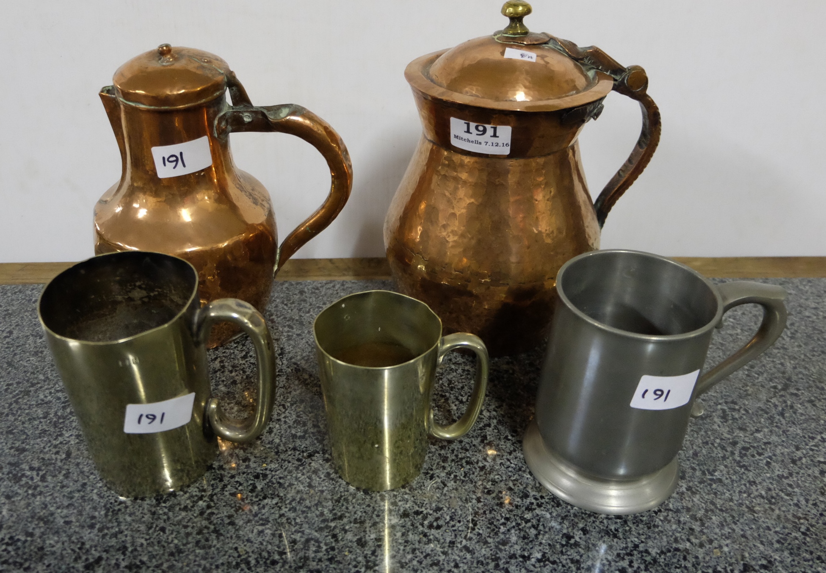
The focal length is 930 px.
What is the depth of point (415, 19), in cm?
69.2
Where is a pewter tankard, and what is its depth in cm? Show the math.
Pixel: (630, 375)
Edge pixels: (566, 499), (687, 268)
Size in the image = √((687 − 566)² + (499 − 268)²) = 261 px
True size ≈ 14.8 cm
Distance from the camera = focal length × true size ÷ size in the image = 930 × 14.8 ÷ 261 = 52.7 cm
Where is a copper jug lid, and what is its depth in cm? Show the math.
Pixel: (171, 78)
Edge pixels: (112, 83), (229, 72)
Size in the image = √((229 − 112)² + (83 − 72)²) = 118 px
True size ≈ 7.1 cm
Distance from the camera = focal length × true size ÷ size in the image = 930 × 7.1 ÷ 118 = 56.0 cm
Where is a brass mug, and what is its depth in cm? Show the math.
Pixel: (148, 367)
Edge pixels: (98, 256), (196, 478)
Size in the image = √((196 − 98)² + (478 − 256)²) = 243 px
True size ≈ 13.7 cm
Distance from the camera = focal length × true size ÷ size in the image = 930 × 13.7 ÷ 243 = 52.4 cm
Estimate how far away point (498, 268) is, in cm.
58.9
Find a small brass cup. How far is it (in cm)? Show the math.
Pixel: (386, 384)
Edge pixels: (386, 290), (387, 488)
Size in the image = √((387 − 386)² + (488 − 290)²) = 198 px
True size ≈ 11.6 cm
Distance from the camera = focal length × true size ÷ size in the image = 930 × 11.6 ÷ 198 = 54.5 cm
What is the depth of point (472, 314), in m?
0.613
